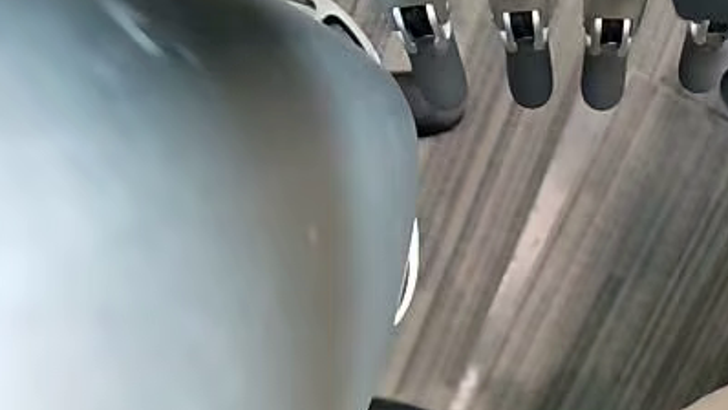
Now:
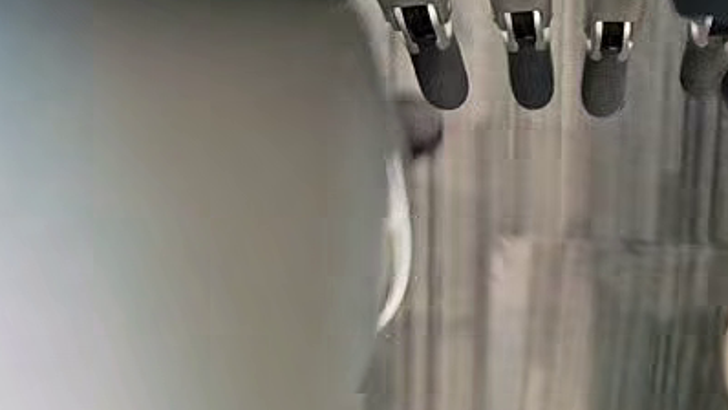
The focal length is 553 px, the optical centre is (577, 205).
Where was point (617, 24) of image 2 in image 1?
on the gripper
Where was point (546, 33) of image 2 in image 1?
on the gripper
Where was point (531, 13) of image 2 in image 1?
on the gripper
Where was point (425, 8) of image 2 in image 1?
on the gripper
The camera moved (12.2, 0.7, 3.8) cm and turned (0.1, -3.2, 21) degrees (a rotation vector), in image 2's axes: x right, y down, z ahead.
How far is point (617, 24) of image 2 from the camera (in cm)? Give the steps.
Same point in image 1: it moves with the camera, so can't triangulate
Depth ≈ 15.8 cm
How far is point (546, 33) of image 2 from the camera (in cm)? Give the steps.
Same point in image 1: it moves with the camera, so can't triangulate
Depth ≈ 16.8 cm
